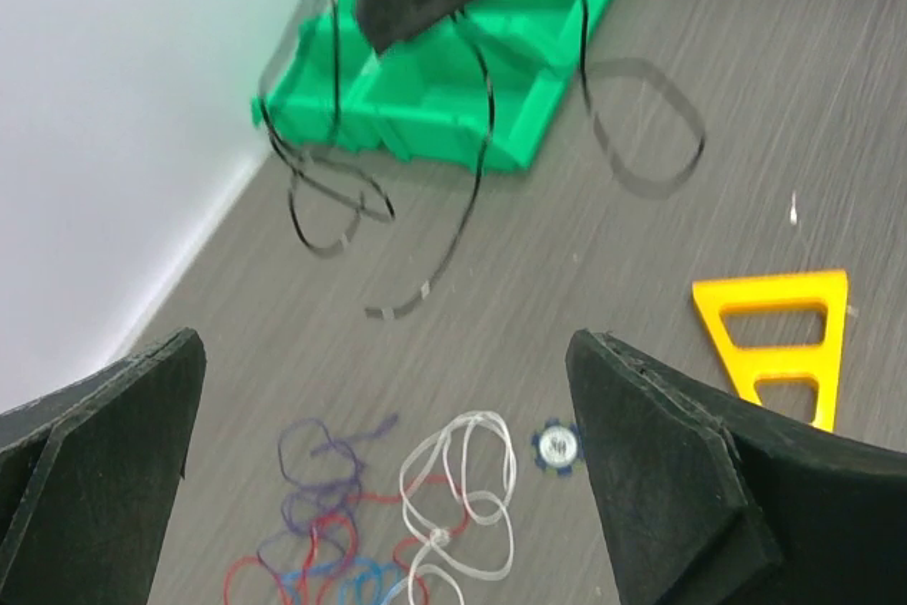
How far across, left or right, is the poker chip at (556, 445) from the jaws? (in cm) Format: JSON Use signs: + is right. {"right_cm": 11.2}
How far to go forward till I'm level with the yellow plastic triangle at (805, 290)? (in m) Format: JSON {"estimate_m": 0.175}
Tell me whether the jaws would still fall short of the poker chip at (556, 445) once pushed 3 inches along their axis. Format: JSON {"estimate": true}
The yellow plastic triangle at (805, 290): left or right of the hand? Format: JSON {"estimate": "right"}
